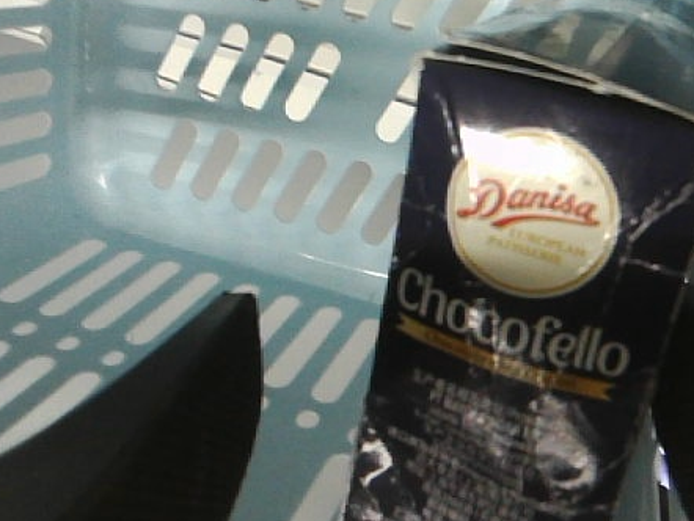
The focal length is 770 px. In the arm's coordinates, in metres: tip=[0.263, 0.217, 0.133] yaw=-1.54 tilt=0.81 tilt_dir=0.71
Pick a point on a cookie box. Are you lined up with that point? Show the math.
Cookie box: at (529, 352)
Spot straight below the gripper: (452, 346)
Error right in the image ≈ 0.019 m
Error up in the image ≈ 0.000 m
Image right, in the arm's axes = (cos(yaw), sin(yaw)) = (cos(-1.54), sin(-1.54)) = (0.031, -1.000)
Image up, in the arm's axes = (-sin(yaw), cos(yaw)) = (1.000, 0.031)
Move = error right × image right + error up × image up = 0.019 × (0.031, -1.000) + 0.000 × (1.000, 0.031) = (0.001, -0.019) m
Target = tip + move = (0.263, 0.217) + (0.001, -0.019) = (0.264, 0.198) m
Distance to move = √(0.001² + (-0.019)²) = 0.019 m
Lined up (within 0.02 m)? 0.019 < 0.02, so yes
